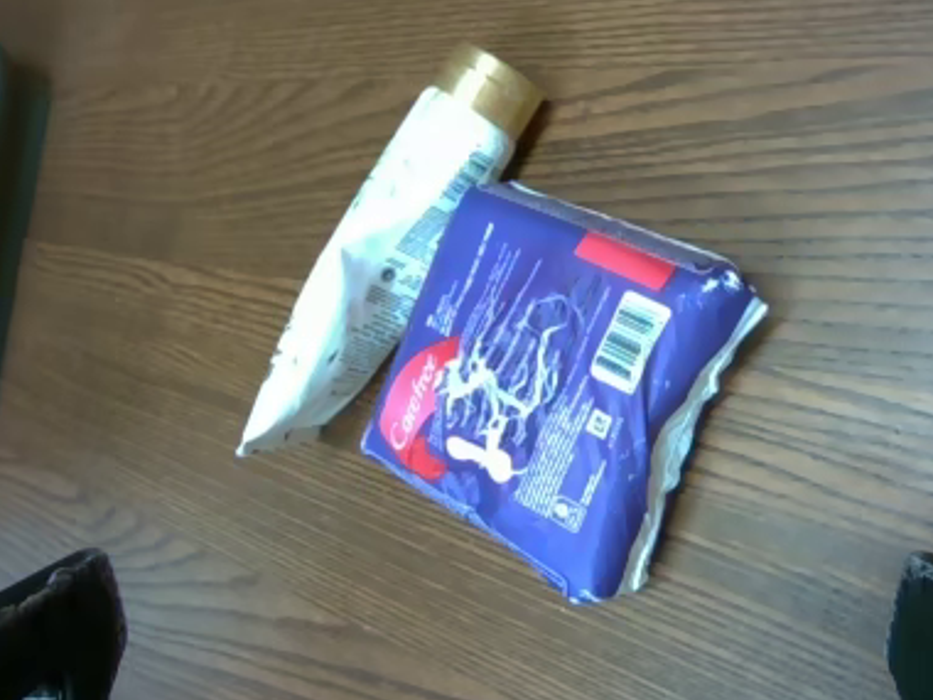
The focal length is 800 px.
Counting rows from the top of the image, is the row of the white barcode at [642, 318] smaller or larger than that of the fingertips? smaller
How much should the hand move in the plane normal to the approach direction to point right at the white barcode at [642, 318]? right 48 mm; down 49 mm
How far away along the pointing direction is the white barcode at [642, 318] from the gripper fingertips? approximately 180 mm
